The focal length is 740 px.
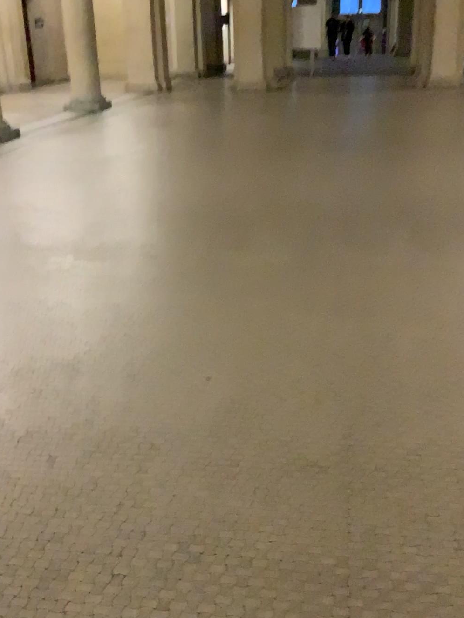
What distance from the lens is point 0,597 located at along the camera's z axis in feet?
6.57

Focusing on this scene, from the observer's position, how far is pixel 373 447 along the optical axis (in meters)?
2.65

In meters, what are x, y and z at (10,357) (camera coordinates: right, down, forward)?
(-1.03, 0.22, 3.48)

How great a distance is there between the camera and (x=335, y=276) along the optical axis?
437 cm

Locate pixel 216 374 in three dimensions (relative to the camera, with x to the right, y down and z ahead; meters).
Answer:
(-0.07, 0.29, 3.25)

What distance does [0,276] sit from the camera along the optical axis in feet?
14.9

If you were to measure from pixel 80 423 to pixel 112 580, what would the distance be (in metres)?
0.92

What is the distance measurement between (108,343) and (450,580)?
2.08 meters

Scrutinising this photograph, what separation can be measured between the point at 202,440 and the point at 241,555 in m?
0.66

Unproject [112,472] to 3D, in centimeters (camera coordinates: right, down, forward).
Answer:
(-41, 56, 255)

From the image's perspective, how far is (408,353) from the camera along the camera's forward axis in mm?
3384

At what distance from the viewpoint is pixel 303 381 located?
316 cm

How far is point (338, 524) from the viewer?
88.6 inches

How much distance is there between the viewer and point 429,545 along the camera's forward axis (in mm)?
2148

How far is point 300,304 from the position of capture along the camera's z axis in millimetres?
3988
